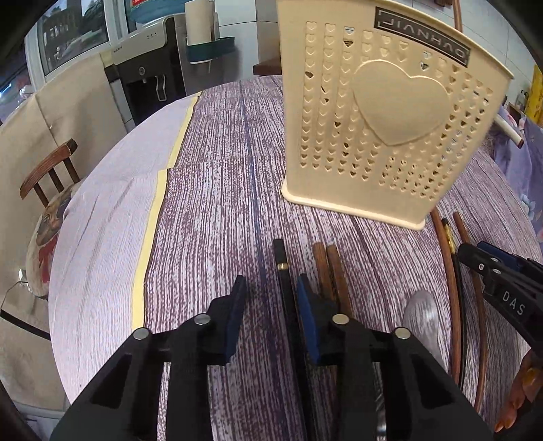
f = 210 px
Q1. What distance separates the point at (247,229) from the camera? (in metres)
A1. Looks like 0.152 metres.

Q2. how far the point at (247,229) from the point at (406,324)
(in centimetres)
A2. 12.9 centimetres or so.

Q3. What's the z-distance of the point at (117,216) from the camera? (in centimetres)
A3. The camera is 16.3 centimetres from the point at (117,216).

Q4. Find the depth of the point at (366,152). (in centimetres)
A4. The camera is 11.3 centimetres from the point at (366,152).

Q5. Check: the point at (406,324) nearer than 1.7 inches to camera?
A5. nope

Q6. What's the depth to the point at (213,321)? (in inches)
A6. Somewhere near 2.9 inches.

